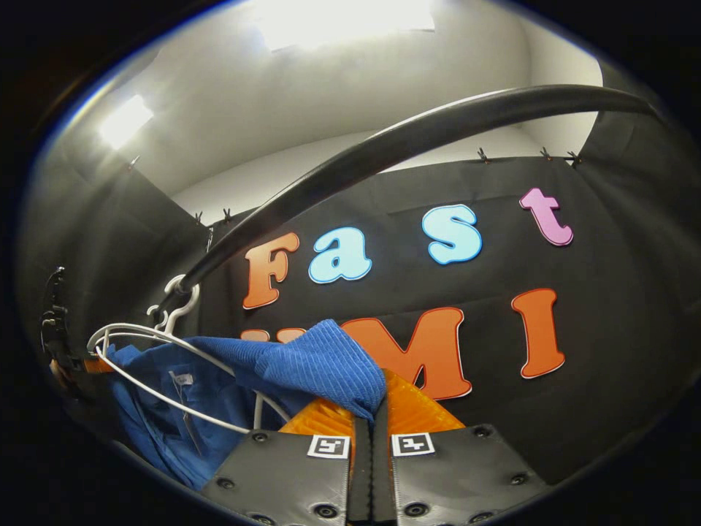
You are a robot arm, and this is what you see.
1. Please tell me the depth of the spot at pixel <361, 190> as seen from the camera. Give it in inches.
About 37.5 inches from the camera.
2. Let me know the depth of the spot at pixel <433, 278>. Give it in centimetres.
It's about 67.1 centimetres away.
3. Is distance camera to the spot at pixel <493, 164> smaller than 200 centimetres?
yes
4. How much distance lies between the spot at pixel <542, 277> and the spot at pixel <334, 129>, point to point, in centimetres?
Estimated: 204.2 centimetres.
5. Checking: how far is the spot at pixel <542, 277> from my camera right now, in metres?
Roughly 0.540 metres from the viewpoint.
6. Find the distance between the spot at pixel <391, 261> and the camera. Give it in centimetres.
About 74.6 centimetres.
